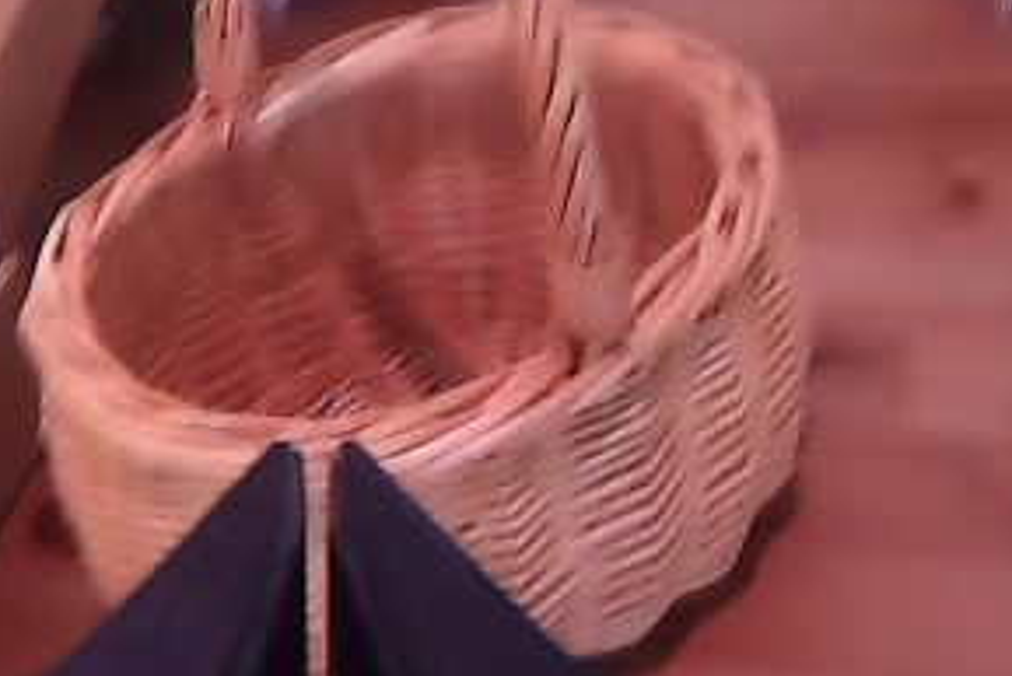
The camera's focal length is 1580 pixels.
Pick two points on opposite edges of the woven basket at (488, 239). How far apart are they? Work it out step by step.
Actual span ≈ 19.9 cm
Edge pixels: (147, 140), (801, 379)
Apparent span = √((801 - 147)² + (379 - 140)²) = 696 px
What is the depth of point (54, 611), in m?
0.500
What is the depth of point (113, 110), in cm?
75.1
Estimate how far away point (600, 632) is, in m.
0.414
